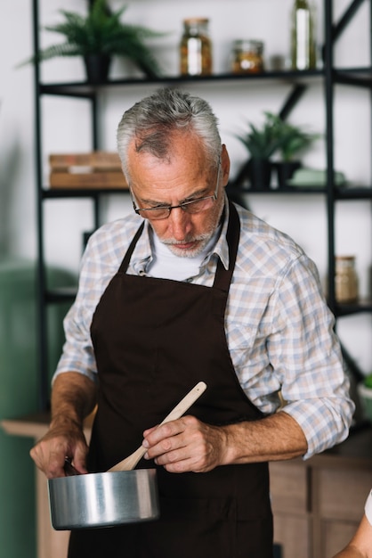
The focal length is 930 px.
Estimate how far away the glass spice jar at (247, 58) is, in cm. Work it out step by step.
Opposite edges: (247, 39), (247, 72)
Real size ≈ 11.9 cm
Apparent size = 72 − 39 = 33 px
Depth = focal length × real size / apparent size = 930 × 11.9 / 33 = 335.4 cm
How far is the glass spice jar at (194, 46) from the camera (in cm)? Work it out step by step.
Opposite edges: (195, 17), (196, 75)
Real size ≈ 21.2 cm
Apparent size = √((196 − 195)² + (75 − 17)²) = 58 px
Depth = focal length × real size / apparent size = 930 × 21.2 / 58 = 339.9 cm
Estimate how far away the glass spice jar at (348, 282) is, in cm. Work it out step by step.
Opposite edges: (347, 255), (346, 303)
Real size ≈ 16.7 cm
Apparent size = √((347 − 346)² + (303 − 255)²) = 48 px
Depth = focal length × real size / apparent size = 930 × 16.7 / 48 = 323.6 cm
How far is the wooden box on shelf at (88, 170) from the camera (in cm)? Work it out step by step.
Opposite edges: (49, 170), (122, 170)
Real size ≈ 27.2 cm
Apparent size = 122 − 49 = 73 px
Depth = focal length × real size / apparent size = 930 × 27.2 / 73 = 346.5 cm
